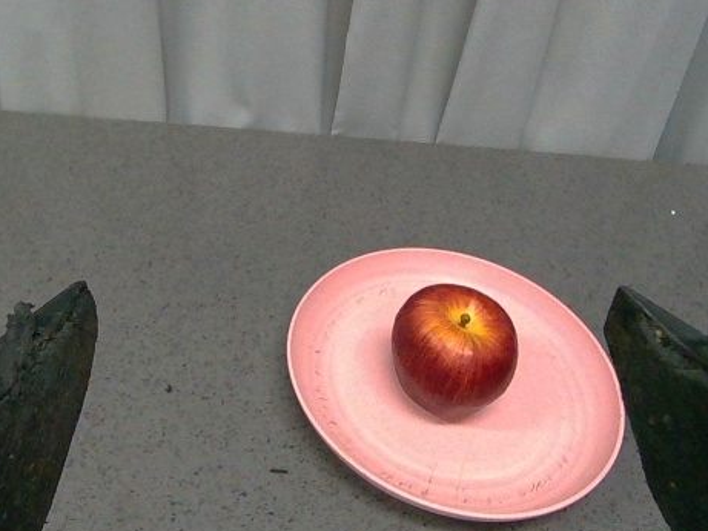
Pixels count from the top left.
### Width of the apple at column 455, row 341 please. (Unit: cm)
Around 7.6 cm across.

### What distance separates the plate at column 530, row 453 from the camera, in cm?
About 38.6 cm from the camera.

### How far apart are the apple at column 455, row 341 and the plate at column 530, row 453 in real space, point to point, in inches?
Just about 3.6 in.

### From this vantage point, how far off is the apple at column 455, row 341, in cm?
The depth is 37.1 cm.

